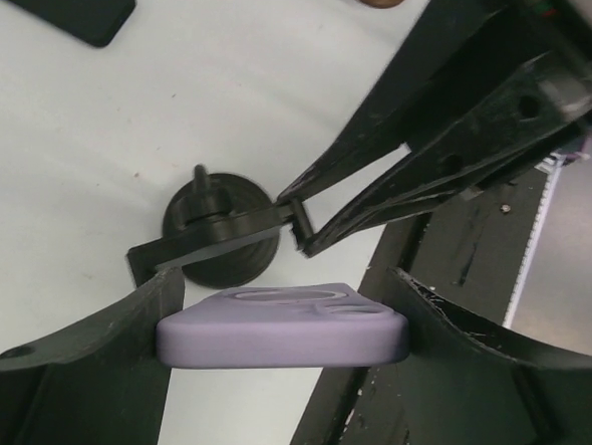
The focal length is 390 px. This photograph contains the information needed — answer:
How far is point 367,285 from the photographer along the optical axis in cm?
40.6

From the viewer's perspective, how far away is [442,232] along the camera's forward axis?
427mm

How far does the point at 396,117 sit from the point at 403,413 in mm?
325

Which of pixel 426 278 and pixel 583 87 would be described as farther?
pixel 426 278

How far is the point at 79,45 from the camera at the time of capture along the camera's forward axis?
0.397 meters

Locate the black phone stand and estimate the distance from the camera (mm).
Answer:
(218, 240), 177 mm

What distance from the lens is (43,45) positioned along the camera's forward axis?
15.36 inches

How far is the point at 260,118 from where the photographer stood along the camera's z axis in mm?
419

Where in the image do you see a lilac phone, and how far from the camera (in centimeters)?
(284,327), 10.8 centimeters

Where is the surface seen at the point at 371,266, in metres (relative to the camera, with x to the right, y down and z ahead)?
(0.079, 0.046, 0.410)

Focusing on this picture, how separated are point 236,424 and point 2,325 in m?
0.225

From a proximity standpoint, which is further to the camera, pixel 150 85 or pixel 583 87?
pixel 150 85

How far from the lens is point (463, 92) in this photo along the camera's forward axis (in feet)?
0.476

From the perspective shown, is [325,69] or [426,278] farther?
[325,69]

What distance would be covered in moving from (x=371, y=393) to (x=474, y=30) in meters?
0.342

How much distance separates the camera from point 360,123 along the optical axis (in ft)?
0.545

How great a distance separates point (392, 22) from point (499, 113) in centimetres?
40.1

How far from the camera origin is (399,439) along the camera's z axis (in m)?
0.376

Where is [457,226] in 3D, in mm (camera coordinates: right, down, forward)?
(177, 4, 431)
